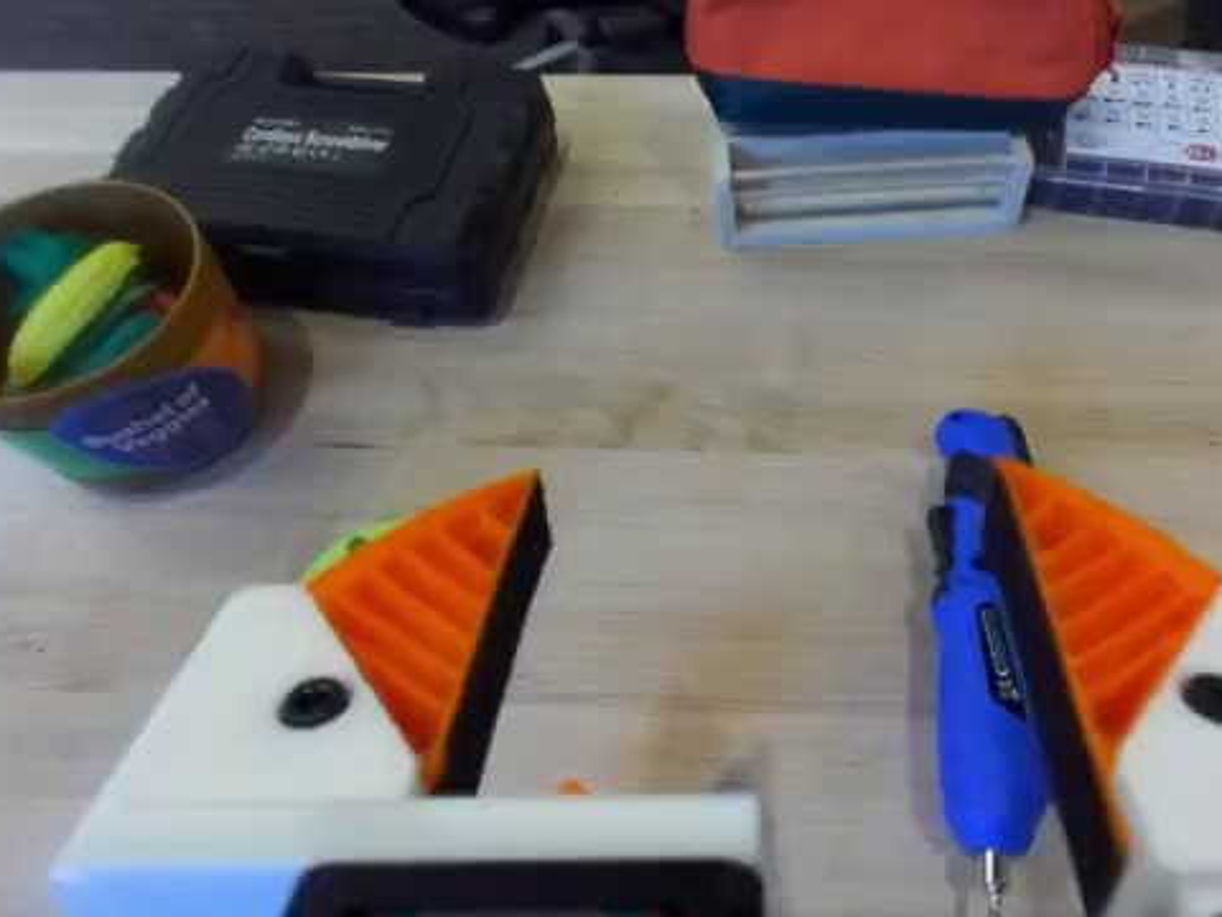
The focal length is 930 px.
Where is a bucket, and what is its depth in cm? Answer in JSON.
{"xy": [138, 421], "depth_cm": 43.3}
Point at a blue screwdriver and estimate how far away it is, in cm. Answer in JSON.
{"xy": [991, 775], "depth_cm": 36.2}
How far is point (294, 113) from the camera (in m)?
0.550
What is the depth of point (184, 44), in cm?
219.3
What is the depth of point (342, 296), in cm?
52.8
